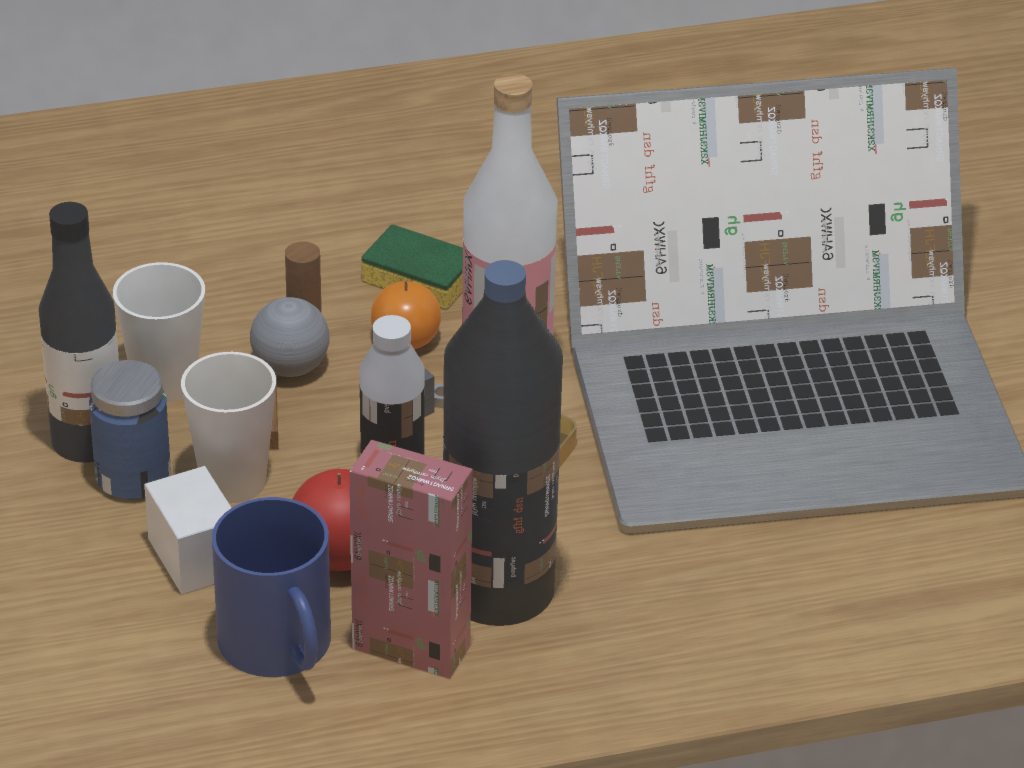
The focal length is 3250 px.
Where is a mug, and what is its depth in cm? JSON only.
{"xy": [272, 586], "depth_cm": 240.3}
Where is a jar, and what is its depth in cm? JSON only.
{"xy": [129, 428], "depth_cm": 256.0}
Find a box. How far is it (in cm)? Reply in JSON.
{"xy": [411, 558], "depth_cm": 240.2}
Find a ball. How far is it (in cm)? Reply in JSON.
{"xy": [290, 336], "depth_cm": 269.3}
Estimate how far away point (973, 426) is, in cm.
268.6
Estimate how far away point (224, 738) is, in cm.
241.3
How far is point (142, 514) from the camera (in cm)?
260.2
